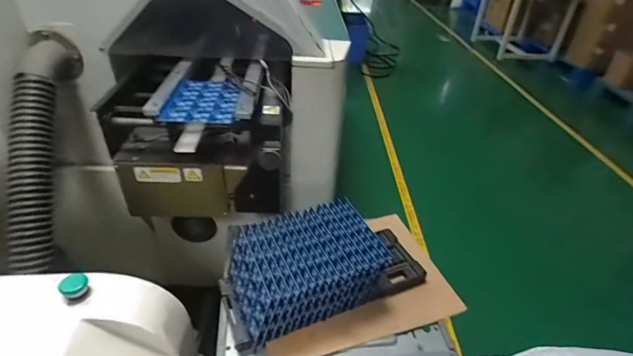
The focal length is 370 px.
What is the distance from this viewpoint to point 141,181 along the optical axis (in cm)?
87.0

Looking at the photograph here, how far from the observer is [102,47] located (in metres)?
0.884

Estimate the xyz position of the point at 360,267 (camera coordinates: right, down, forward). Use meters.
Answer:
(0.083, 0.168, 0.703)

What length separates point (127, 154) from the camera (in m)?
0.852

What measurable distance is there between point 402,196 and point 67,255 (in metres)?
1.542

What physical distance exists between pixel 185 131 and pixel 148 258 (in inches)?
25.54

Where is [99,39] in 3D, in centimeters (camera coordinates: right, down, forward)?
(-51.1, -32.5, 87.9)

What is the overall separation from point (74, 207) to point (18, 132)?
1.350 ft

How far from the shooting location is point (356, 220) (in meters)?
0.797

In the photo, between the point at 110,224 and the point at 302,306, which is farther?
the point at 110,224

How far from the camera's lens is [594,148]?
2244mm

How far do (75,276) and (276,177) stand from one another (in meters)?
0.411

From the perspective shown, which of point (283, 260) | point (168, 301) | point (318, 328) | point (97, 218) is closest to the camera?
point (168, 301)

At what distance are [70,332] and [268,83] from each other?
2.002 ft

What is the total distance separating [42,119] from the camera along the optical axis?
0.805 metres

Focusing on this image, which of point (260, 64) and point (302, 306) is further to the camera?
point (260, 64)

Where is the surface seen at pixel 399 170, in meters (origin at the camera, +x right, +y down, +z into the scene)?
(0.518, -0.048, 2.326)

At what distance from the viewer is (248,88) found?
0.781 metres

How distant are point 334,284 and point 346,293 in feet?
0.180

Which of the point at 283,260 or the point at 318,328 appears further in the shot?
the point at 318,328

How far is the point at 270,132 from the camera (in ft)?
2.620

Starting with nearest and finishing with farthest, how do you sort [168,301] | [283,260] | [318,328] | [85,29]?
[168,301] < [283,260] < [318,328] < [85,29]

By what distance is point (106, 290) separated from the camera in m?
0.574
